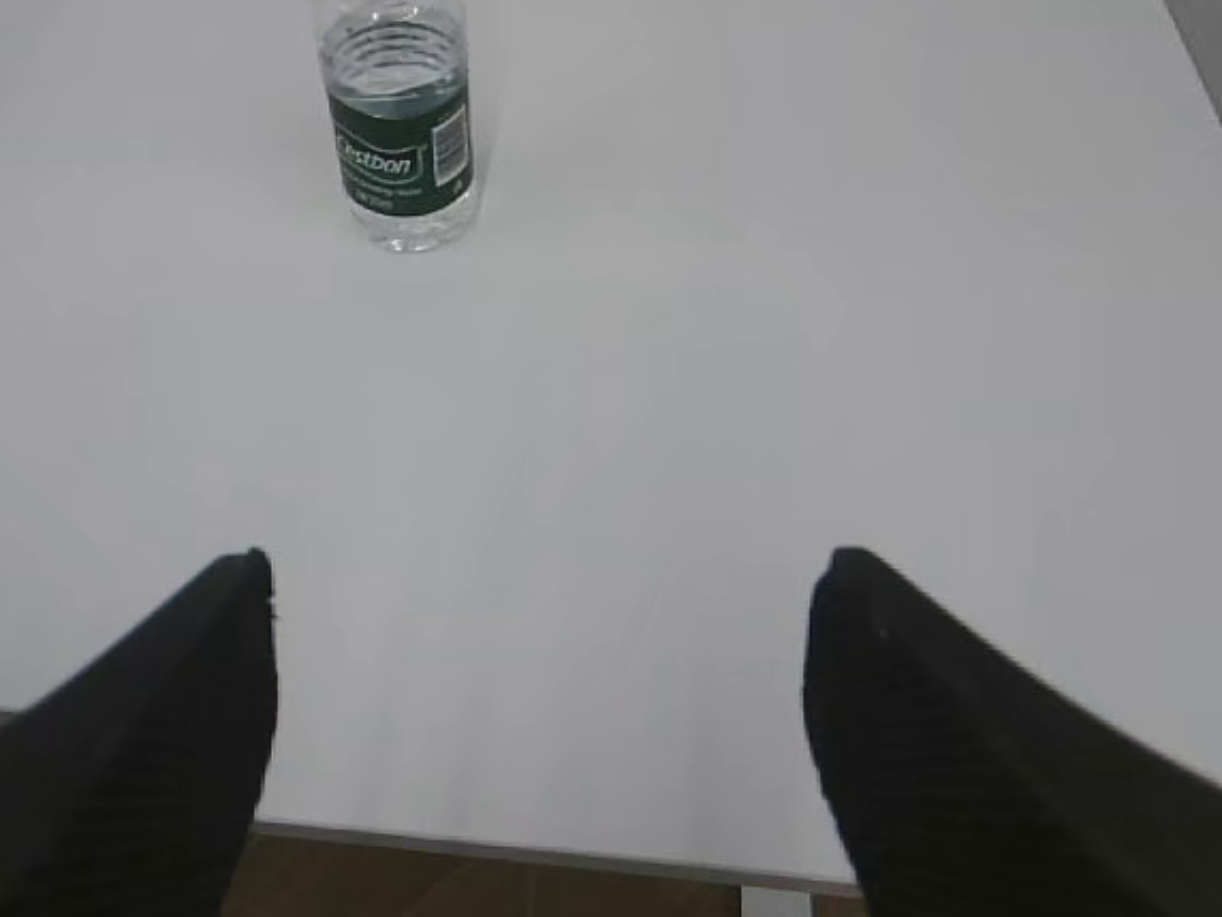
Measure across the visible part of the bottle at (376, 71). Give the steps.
True span ≈ 5.6 cm
Edge pixels: (323, 78), (468, 60)
Apparent span = sqrt((468 - 323)^2 + (78 - 60)^2) = 146 px
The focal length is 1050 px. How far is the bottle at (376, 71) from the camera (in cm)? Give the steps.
Depth = focal length * true span / apparent span = 1050 * 5.6 / 146 = 40.3 cm
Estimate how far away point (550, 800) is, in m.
0.323
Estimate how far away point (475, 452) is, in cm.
40.1
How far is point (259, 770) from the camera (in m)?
0.113
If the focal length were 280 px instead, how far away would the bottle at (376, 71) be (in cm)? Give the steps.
Depth = focal length * true span / apparent span = 280 * 5.6 / 146 = 10.7 cm
